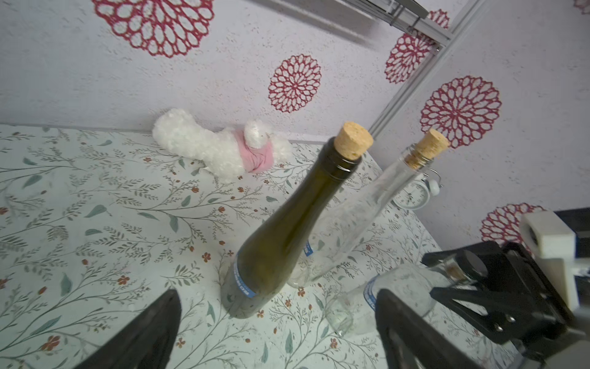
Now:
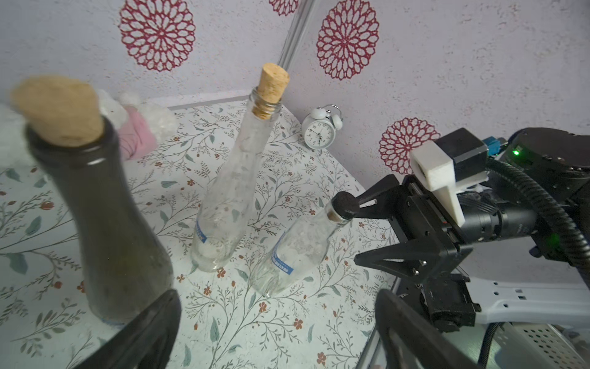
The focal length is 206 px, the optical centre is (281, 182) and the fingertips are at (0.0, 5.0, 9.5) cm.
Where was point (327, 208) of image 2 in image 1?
[448, 262]
